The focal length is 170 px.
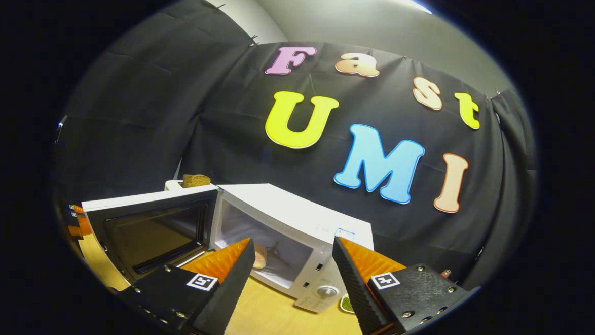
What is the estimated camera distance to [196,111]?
0.85 meters

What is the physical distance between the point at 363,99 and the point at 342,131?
0.22 m

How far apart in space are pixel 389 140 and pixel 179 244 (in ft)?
2.67

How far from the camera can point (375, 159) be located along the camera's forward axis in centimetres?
59.9

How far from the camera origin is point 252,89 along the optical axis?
0.85 metres

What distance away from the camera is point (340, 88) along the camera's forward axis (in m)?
0.69

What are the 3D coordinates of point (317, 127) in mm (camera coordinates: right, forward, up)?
(89, 687, 203)

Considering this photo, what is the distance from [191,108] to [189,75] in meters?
0.42

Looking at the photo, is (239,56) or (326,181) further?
(239,56)

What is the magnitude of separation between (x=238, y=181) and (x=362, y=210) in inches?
24.00

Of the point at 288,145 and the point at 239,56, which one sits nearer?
the point at 288,145

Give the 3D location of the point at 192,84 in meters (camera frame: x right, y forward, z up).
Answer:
(-0.767, 0.855, 0.710)

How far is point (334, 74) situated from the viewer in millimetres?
714

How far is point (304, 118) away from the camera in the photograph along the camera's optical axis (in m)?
0.72

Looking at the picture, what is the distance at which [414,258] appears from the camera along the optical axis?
1.487ft

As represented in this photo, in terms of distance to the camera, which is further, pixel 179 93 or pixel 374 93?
pixel 179 93

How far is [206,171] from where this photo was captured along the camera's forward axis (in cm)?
84.2
